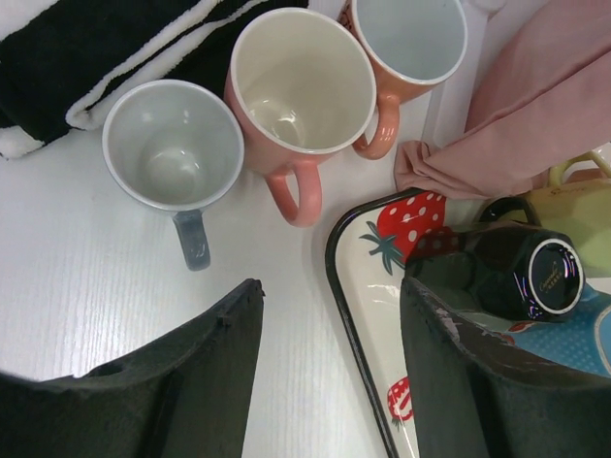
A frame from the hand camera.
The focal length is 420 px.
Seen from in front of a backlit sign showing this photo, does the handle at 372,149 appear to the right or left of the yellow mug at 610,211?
left
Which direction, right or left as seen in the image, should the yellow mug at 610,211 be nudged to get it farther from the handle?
right
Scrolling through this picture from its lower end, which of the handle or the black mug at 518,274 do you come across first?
the black mug
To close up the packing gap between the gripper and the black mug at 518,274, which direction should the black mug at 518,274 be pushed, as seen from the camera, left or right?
left
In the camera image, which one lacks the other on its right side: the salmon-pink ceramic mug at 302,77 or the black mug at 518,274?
the black mug
